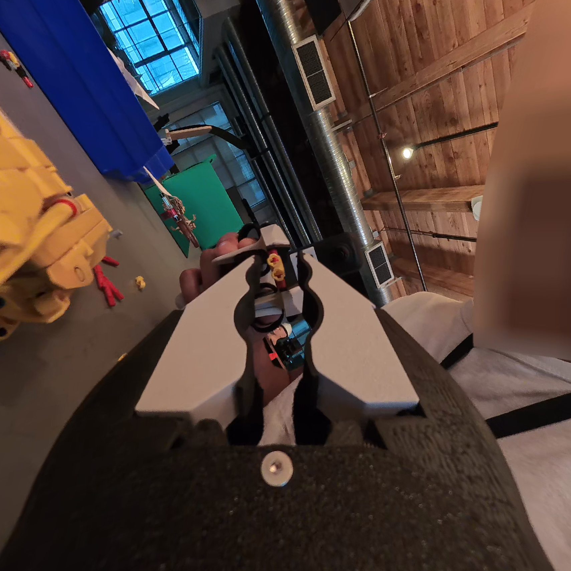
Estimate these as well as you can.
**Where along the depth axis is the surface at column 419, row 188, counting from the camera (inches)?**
141.5 in

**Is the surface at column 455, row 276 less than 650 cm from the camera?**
yep

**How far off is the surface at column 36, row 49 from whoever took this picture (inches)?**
13.2 in

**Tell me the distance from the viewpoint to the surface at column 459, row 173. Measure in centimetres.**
298.1 cm

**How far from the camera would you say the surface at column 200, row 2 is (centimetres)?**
425.2 cm

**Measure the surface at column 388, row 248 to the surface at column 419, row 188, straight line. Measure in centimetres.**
147.0 cm

